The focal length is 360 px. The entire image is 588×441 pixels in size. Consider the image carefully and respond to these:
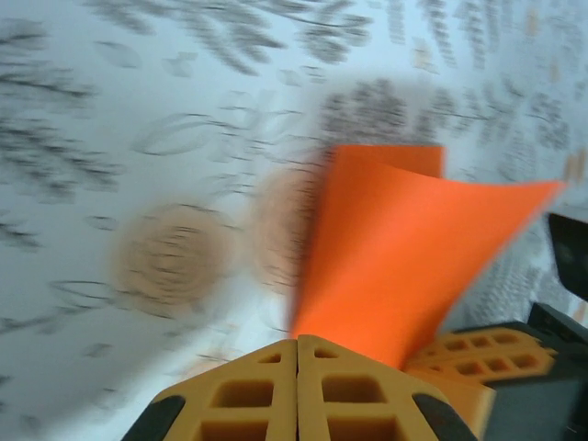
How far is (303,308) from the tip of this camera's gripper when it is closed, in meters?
0.032

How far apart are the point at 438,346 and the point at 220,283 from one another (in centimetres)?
13.1

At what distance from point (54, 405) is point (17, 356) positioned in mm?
15

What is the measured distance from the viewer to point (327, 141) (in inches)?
4.79

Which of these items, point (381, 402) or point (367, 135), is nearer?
point (381, 402)

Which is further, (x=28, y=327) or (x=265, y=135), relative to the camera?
(x=265, y=135)

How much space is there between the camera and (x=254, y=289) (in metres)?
0.111

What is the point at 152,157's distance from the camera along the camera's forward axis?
85 millimetres

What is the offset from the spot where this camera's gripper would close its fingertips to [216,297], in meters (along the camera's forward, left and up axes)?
(0.009, 0.023, 0.013)

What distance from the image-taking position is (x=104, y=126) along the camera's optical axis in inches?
3.06

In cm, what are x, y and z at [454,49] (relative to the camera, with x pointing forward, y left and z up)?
(16.6, -7.6, 7.9)

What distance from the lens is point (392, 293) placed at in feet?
0.473

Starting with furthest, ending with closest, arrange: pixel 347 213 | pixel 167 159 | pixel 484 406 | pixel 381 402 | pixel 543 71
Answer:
pixel 543 71
pixel 484 406
pixel 347 213
pixel 167 159
pixel 381 402

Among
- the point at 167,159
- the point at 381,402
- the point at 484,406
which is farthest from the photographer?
the point at 484,406

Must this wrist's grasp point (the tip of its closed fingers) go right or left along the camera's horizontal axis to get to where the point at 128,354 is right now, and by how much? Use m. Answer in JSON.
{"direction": "left", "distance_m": 0.042}

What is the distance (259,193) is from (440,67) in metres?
0.111

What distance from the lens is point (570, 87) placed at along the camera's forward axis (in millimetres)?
287

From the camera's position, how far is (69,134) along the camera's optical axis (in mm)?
74

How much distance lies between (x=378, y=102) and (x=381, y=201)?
43mm

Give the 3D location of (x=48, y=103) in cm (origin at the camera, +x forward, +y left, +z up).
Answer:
(7.1, 4.8, 2.3)

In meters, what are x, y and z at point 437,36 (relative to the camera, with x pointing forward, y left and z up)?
(0.155, -0.064, 0.080)

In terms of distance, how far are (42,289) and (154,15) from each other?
65 millimetres

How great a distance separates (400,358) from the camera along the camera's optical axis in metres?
0.172

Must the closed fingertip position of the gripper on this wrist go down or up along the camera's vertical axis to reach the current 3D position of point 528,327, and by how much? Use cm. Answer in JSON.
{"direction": "down", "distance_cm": 2.0}

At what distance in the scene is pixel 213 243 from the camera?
9.9cm

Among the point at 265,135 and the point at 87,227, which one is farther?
the point at 265,135
